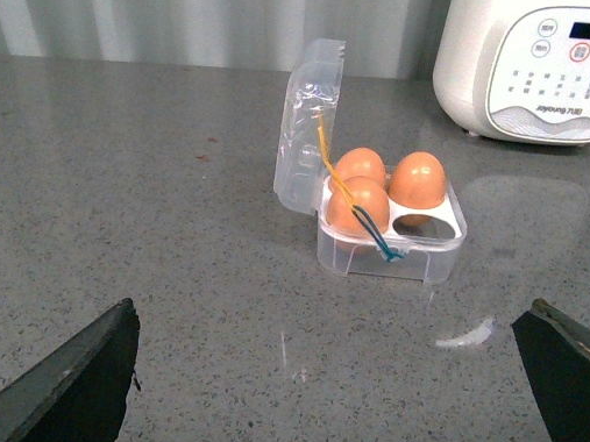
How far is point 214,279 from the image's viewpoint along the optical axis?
31.5 cm

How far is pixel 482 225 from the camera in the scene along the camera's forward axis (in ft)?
1.301

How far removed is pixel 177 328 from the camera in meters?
0.276

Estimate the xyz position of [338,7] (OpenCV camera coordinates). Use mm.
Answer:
(66, -328, 711)

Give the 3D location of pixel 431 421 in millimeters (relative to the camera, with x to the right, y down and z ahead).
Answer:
(68, 101, 234)

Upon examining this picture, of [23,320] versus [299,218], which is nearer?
[23,320]

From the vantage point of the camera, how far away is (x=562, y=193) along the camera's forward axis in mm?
452

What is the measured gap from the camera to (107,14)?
28.39 inches

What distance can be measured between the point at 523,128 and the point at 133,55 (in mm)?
597

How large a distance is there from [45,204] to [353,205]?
257 mm

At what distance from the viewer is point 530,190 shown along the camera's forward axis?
455 millimetres

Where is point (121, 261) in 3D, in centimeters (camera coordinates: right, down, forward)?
(-12.3, 2.8, 32.5)

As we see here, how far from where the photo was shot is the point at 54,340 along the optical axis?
0.861 feet

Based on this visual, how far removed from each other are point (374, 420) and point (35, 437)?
7.81 inches

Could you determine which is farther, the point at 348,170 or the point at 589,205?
the point at 589,205

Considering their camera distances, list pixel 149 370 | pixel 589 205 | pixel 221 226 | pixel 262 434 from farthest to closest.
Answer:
pixel 589 205 > pixel 221 226 > pixel 149 370 > pixel 262 434

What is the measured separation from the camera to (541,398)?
0.094 metres

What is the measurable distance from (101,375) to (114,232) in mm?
293

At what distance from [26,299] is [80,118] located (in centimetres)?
32.1

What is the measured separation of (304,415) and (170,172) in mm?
282

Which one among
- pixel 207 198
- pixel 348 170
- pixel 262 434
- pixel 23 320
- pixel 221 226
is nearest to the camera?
pixel 262 434

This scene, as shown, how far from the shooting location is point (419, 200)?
34.0 cm

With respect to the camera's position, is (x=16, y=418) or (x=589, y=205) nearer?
(x=16, y=418)
